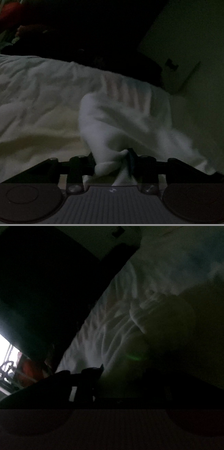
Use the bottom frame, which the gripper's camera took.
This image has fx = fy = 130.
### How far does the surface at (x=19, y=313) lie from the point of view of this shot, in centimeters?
114.8

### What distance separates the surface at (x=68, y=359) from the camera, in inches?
17.3

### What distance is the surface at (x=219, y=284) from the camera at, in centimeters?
11.8

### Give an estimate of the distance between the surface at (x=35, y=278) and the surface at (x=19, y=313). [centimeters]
43.2

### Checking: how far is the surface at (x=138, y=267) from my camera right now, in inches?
15.7

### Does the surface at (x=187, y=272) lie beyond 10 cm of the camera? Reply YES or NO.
YES

